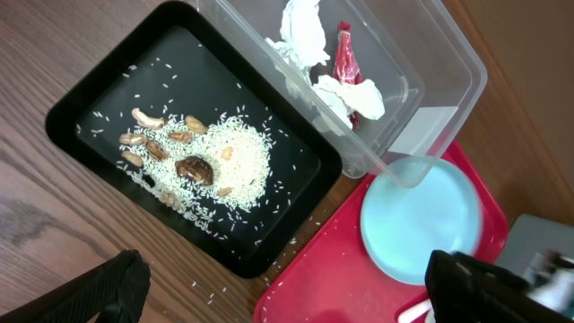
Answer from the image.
In this photo, the way the black tray at <174, 37> must go, left or right, to reach the plate at <421, 219> is right.
The way the plate at <421, 219> must go, vertically in the frame, to land at the black tray at <174, 37> is up.
